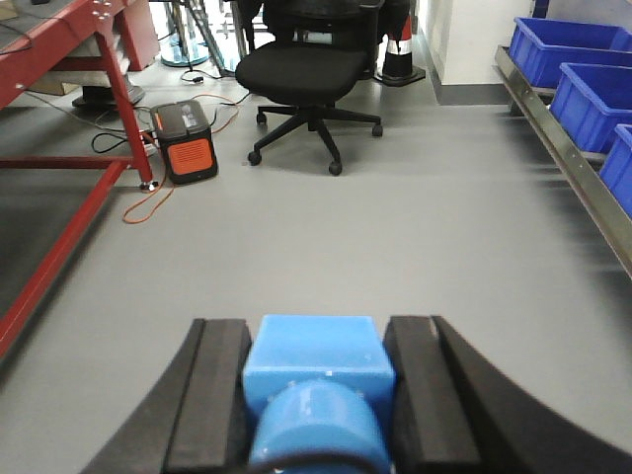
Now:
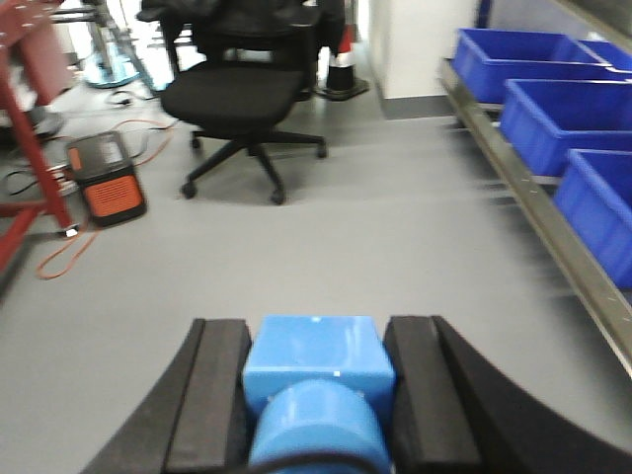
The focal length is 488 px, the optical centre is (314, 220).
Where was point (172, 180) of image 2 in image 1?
[239, 148]
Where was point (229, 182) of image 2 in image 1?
[290, 153]
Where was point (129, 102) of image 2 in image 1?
[201, 80]
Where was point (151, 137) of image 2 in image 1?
[221, 111]
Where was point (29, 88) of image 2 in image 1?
[123, 55]
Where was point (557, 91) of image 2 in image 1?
[610, 76]
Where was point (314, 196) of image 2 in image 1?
[368, 169]
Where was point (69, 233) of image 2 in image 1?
[150, 187]
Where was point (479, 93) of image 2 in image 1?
[533, 77]
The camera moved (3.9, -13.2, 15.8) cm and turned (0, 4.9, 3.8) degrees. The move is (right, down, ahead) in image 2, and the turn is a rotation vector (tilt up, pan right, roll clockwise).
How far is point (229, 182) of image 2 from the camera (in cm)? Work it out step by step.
Same point in image 1: (290, 153)
Lens distortion: small
With the camera's turn undone = (290, 153) rotated by (0, -4.9, -3.8) degrees = (243, 156)
Parallax in y = 156 - 182 = -26 px
Pixels from centre = 156 - 220 = -64 px
Depth = (focal length * move down - pixels from centre * move ahead) / parallax = (488 * (-13.2) - (-64) * 15.8) / (-26) = (-6441.6 - (-1011.2)) / (-26) = -5430.4 / (-26) = 208.9 cm
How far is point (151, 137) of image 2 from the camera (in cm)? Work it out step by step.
Same point in image 1: (221, 111)
Lens distortion: small
With the camera's turn undone = (221, 111) rotated by (0, -4.9, -3.8) degrees = (170, 117)
Parallax in y = 117 - 137 = -20 px
Pixels from centre = 117 - 220 = -103 px
Depth = (focal length * move down - pixels from centre * move ahead) / parallax = (488 * (-13.2) - (-103) * 15.8) / (-20) = (-6441.6 - (-1627.4)) / (-20) = -4814.2 / (-20) = 240.7 cm
